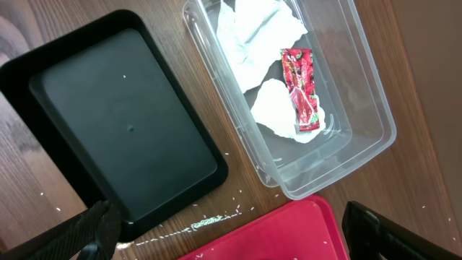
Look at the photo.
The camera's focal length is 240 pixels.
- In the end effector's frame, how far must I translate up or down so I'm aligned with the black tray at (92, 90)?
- Down: 2.2 centimetres
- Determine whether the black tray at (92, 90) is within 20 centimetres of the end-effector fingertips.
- No
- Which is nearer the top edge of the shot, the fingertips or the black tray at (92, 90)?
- The black tray at (92, 90)
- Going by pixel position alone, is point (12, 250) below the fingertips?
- Yes
